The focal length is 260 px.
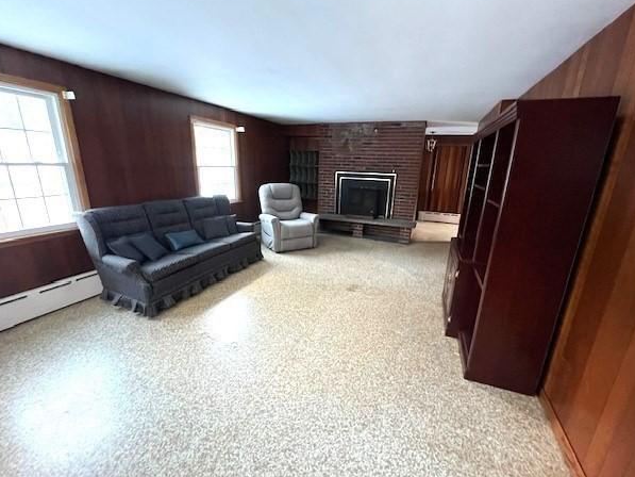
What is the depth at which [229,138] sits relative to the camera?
182 inches

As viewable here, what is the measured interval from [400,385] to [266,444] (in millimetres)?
903

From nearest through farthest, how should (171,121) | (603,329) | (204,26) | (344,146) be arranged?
(603,329)
(204,26)
(171,121)
(344,146)

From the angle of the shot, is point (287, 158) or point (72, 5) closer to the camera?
point (72, 5)

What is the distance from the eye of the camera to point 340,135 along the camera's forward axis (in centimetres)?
538

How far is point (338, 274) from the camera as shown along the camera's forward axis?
3.53 m

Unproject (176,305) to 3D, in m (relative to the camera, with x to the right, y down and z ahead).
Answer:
(-1.43, 0.68, 2.68)

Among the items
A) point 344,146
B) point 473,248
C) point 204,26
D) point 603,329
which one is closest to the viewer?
point 603,329

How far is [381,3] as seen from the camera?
1.39 metres

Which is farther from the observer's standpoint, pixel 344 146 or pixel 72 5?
pixel 344 146

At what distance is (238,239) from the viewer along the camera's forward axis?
354cm

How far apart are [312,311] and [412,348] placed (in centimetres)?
98

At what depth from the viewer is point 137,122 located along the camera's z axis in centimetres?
314

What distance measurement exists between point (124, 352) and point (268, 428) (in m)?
1.32

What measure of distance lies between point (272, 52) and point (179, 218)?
7.52 ft

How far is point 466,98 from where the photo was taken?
10.4 ft

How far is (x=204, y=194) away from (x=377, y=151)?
130 inches

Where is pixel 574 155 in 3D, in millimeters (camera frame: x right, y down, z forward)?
(1316, -421, 1306)

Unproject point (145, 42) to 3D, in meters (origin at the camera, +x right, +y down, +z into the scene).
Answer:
(-1.29, -1.47, 2.00)

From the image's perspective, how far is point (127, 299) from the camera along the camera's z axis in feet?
8.46

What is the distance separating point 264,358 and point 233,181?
3636 millimetres

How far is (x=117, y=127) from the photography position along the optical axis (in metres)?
2.95
